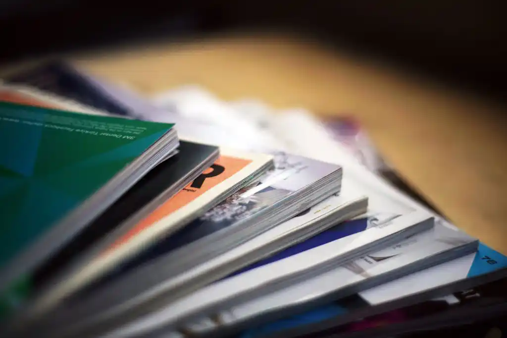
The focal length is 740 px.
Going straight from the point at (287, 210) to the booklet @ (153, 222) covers 0.09m.
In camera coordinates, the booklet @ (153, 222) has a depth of 0.46m.
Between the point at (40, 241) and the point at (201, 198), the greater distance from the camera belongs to the point at (201, 198).
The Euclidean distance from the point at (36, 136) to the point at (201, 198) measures 0.14m.
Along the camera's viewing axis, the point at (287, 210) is 0.50m out.
